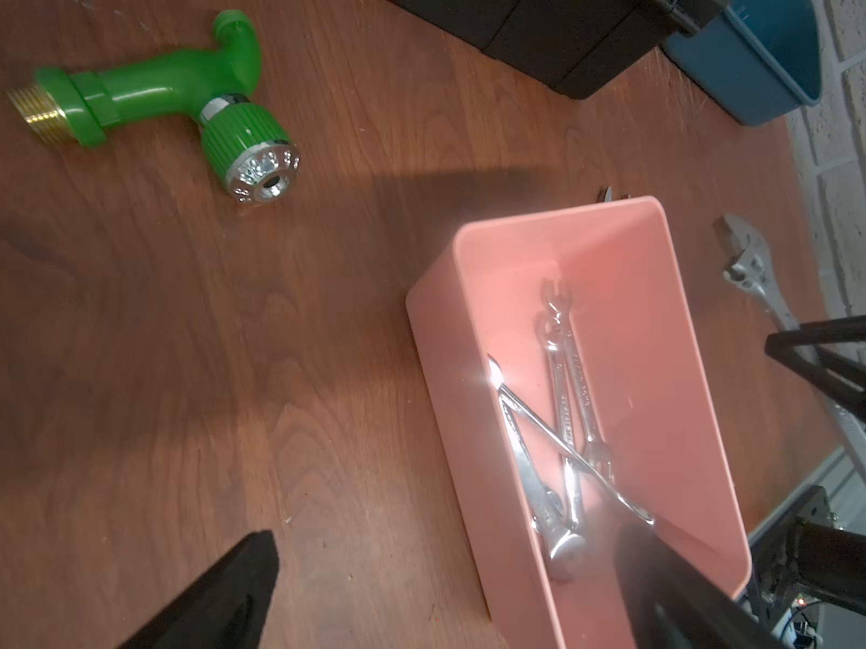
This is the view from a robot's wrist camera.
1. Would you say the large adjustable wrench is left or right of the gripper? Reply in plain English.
The large adjustable wrench lies to the gripper's right.
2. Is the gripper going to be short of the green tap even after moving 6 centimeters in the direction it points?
yes
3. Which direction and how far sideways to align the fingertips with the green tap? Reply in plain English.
Taken left-right from the claw, the green tap is located 11.5 centimeters to the left.
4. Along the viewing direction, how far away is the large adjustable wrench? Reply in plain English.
The camera sees the large adjustable wrench at a depth of 29.1 centimeters.
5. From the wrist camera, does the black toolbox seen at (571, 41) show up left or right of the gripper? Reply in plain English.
Relative to my fingers, the black toolbox is on my right.
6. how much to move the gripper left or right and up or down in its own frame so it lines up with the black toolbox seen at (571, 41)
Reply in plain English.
To center the black toolbox seen at (571, 41) on the tool axis, the gripper moves 8.6 centimeters to the right and 14.3 centimeters up.
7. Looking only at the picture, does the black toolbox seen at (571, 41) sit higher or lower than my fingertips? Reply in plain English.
In the picture, the black toolbox seen at (571, 41) appears higher than the fingertips.
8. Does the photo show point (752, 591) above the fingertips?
No.
